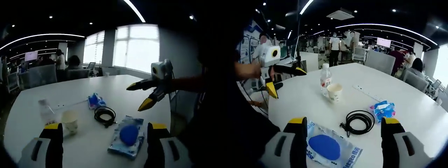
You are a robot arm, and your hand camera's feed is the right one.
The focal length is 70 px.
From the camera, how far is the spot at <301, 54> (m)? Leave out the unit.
2.180
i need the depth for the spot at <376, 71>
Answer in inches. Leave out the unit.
36.1
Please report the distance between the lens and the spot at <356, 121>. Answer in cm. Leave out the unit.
28.7
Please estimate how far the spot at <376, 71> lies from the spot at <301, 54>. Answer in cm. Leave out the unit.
248.9
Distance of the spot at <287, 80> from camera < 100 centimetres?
yes
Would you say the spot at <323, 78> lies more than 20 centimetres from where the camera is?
yes
